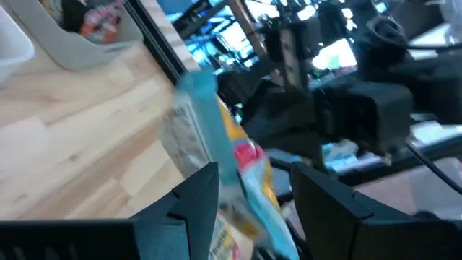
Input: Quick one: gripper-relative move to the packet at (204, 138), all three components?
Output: 2.5 cm to the left / 1.1 cm up / 1.6 cm forward
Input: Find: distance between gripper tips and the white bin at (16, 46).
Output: Around 32.2 cm
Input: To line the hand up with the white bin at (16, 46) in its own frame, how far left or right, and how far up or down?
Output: 25.8 cm to the left / 5.7 cm up
